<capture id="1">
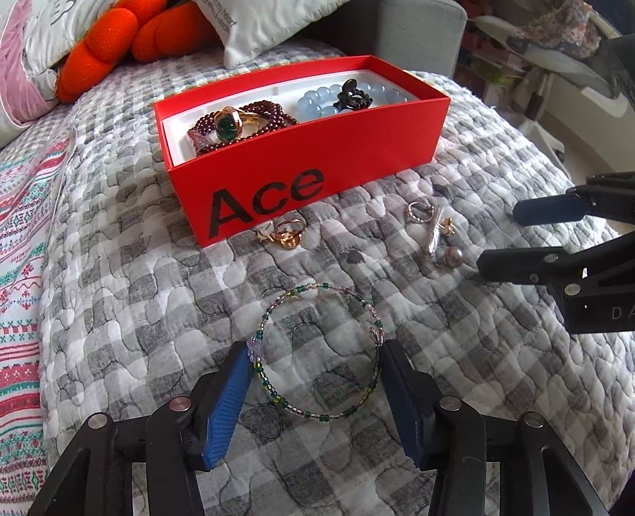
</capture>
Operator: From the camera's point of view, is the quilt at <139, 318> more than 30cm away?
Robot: no
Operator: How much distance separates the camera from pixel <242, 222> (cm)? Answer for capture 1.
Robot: 16.0
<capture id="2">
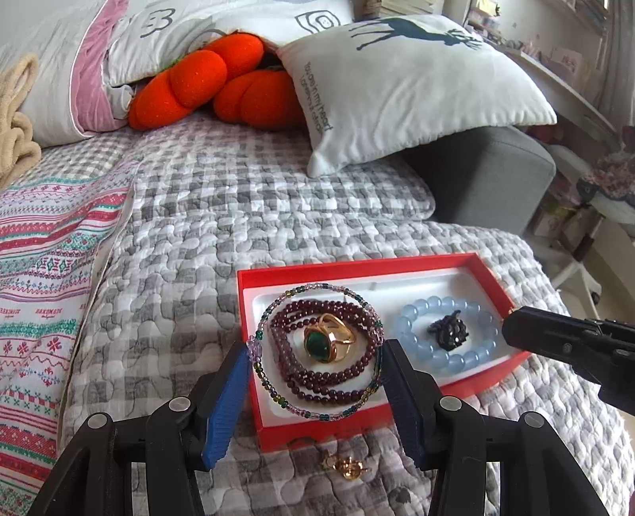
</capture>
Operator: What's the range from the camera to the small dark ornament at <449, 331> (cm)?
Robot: 16.1
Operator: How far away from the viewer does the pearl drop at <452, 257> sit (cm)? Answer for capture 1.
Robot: 15.1
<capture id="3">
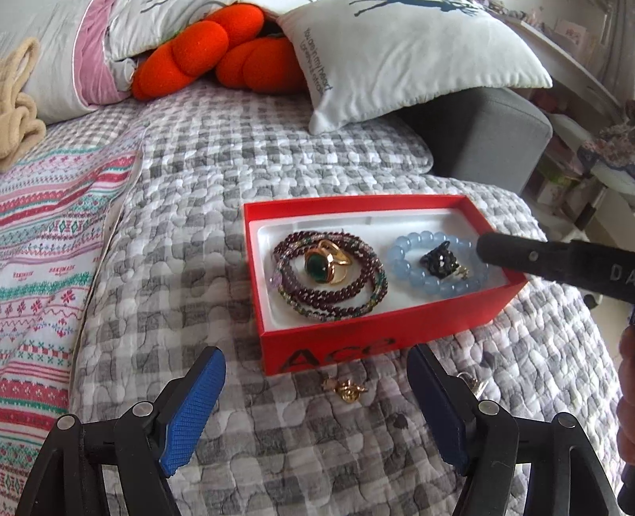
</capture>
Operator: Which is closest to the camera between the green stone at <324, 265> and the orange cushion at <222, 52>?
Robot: green stone
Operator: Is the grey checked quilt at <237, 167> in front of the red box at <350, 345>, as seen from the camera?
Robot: no
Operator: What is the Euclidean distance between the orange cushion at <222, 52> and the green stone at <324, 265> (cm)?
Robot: 59.6
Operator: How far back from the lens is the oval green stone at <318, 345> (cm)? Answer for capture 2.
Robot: 14.7
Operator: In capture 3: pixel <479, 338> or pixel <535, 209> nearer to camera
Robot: pixel <479, 338>
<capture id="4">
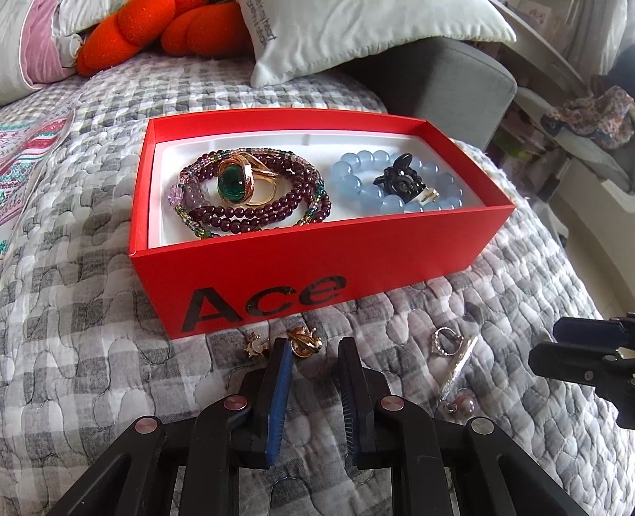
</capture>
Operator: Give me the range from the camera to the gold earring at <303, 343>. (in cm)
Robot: 12.3
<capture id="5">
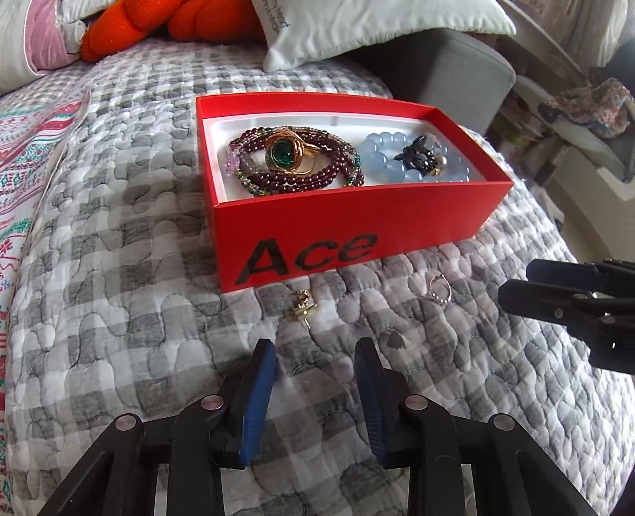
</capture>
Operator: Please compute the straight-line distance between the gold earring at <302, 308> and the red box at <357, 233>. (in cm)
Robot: 4.5
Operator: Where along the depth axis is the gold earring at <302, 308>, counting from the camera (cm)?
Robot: 13.8
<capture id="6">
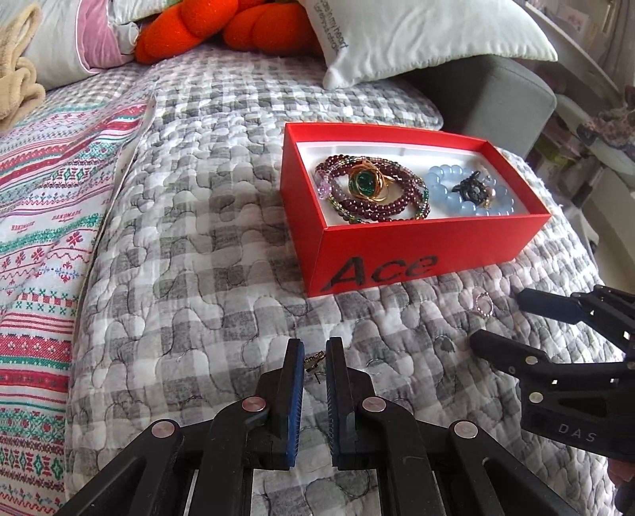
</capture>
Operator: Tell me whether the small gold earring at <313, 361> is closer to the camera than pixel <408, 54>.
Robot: yes
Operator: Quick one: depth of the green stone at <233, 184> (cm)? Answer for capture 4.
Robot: 11.2
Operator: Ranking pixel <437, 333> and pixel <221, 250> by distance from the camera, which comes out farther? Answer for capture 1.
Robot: pixel <221, 250>
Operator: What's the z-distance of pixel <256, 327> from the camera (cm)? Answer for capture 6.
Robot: 14.9
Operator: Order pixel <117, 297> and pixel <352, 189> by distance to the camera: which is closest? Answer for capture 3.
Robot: pixel <117, 297>
